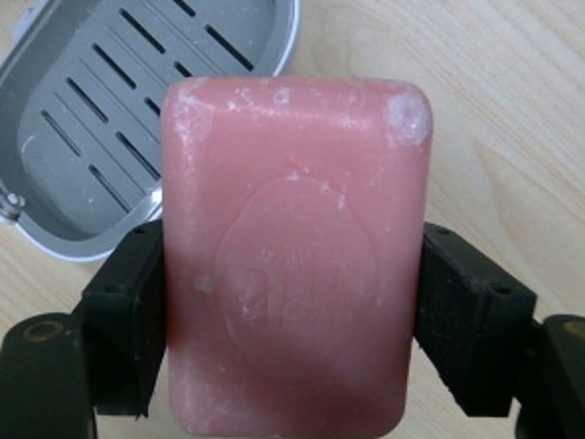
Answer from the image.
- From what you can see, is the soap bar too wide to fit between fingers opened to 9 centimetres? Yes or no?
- No
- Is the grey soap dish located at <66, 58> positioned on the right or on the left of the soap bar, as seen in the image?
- Left
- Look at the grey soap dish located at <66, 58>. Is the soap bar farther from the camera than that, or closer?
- Closer
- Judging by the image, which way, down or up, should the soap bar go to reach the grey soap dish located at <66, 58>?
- Up
